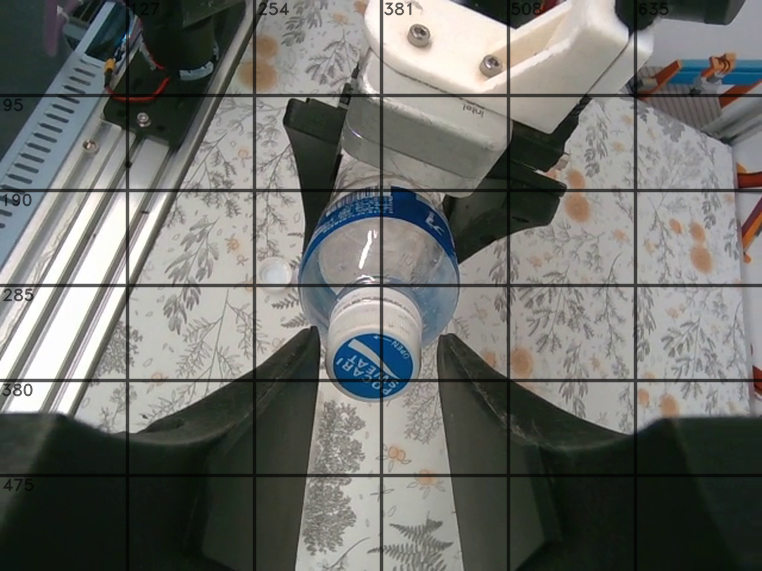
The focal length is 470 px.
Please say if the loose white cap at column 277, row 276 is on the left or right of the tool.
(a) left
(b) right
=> a
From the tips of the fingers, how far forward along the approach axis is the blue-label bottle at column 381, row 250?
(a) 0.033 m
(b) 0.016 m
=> a
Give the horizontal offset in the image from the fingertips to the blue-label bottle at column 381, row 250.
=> 0.001 m to the right
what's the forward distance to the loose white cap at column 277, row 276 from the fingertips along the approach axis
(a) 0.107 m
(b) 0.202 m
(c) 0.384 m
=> b
